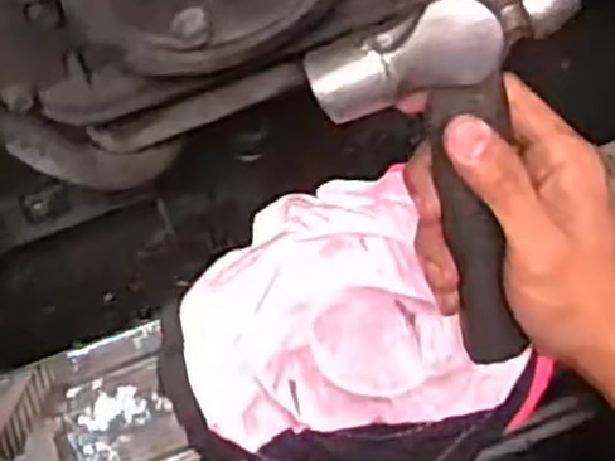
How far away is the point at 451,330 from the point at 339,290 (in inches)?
2.28

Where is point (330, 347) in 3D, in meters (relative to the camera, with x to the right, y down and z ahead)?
(0.011, 0.056, 0.482)

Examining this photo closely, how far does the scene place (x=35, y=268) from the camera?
3.358 ft

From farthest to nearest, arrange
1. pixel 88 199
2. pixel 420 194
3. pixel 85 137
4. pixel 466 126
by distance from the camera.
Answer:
pixel 88 199, pixel 85 137, pixel 420 194, pixel 466 126

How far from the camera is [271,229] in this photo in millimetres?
532

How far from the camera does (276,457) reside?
0.462 m

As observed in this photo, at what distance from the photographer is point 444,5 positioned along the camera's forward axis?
1.315ft

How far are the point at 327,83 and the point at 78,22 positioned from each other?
0.434ft

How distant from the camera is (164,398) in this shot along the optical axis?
492mm

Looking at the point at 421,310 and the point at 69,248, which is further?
the point at 69,248

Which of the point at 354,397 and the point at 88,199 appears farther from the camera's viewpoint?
the point at 88,199

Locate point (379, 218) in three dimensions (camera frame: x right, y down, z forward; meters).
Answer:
(0.037, -0.006, 0.516)

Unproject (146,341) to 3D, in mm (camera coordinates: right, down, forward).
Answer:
(-81, 56, 505)

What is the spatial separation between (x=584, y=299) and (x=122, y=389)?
224 mm

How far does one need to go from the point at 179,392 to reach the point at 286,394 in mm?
56

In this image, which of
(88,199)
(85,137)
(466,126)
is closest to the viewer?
(466,126)

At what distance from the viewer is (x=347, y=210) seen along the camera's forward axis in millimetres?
522

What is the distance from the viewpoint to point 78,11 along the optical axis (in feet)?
1.537

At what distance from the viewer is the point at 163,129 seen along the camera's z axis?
65.1 centimetres

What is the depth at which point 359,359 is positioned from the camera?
1.570ft

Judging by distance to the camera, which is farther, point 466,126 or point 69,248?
point 69,248

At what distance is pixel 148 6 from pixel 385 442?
0.773 feet
